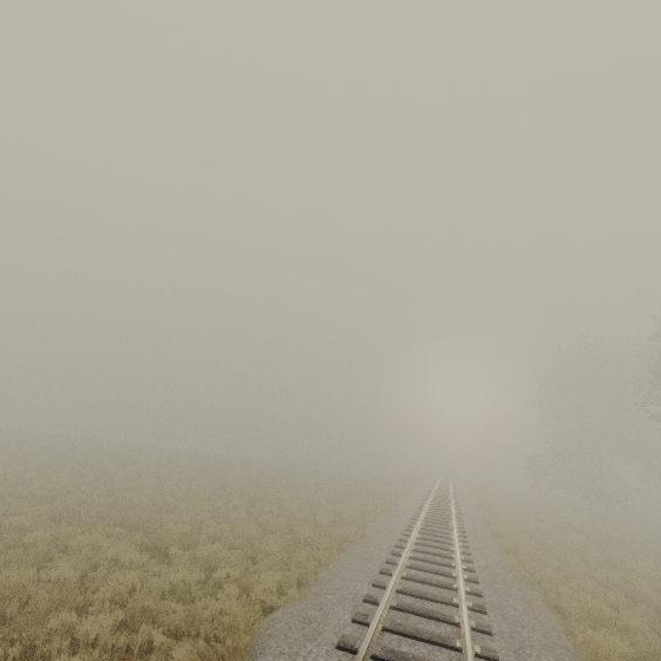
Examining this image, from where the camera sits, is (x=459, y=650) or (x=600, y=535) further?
(x=600, y=535)

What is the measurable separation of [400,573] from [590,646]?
409 cm

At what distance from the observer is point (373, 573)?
9.86 m

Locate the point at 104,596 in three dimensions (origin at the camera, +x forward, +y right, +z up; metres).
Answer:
(7.30, -4.53, -5.37)

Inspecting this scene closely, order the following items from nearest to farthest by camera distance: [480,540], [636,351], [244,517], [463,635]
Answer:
[463,635]
[244,517]
[480,540]
[636,351]

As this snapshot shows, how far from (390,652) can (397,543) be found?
7.69 meters

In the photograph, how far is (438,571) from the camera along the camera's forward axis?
10.5m

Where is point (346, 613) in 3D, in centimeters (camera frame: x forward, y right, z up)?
(727, 29, -556)

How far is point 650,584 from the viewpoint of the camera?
1292cm

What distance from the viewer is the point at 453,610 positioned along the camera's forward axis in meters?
8.11

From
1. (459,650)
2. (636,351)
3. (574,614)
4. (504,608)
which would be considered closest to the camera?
(459,650)

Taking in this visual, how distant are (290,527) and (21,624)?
9150mm

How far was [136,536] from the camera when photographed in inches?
411

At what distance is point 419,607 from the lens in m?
7.89

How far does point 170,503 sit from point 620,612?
15.5 metres

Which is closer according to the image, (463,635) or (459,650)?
(459,650)

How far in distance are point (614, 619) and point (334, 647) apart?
25.5ft

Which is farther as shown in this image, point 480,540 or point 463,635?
point 480,540

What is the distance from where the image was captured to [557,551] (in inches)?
657

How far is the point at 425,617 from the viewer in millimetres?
7531

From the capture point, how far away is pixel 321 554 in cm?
1157
